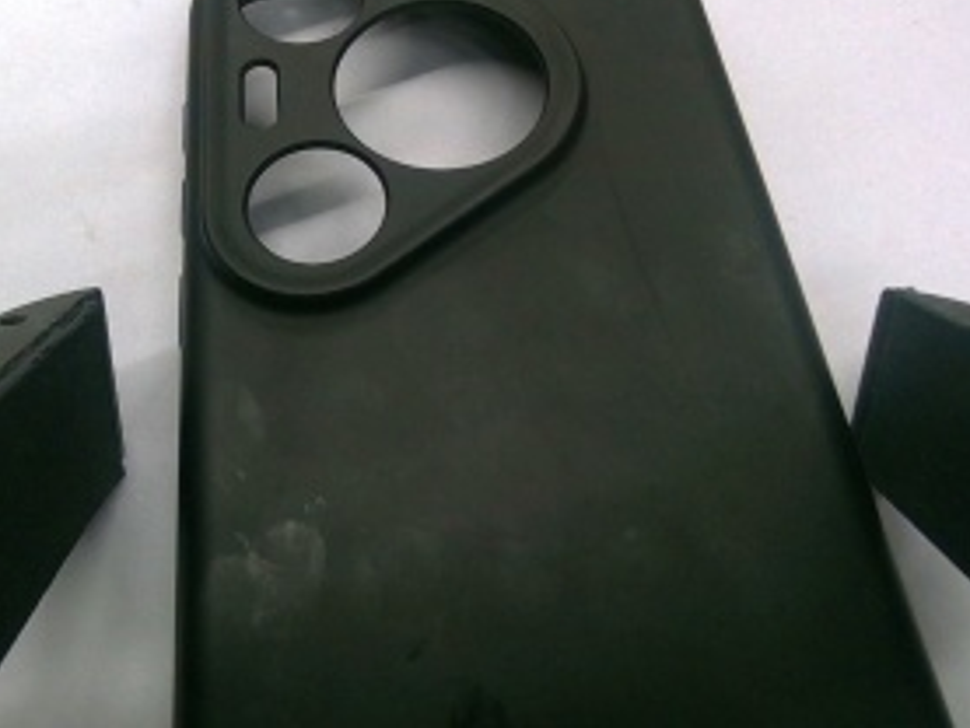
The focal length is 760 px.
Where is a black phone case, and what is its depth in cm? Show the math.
Location: (502, 397)
Endpoints: (183, 325), (810, 325)
Span in the image = 810 - 183 = 627 px
True span ~ 7.5 cm
Distance from the camera = focal length * true span / span in the image = 760 * 7.5 / 627 = 9.1 cm
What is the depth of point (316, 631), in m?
0.08
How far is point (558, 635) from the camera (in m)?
0.08
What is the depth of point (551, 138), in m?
0.10
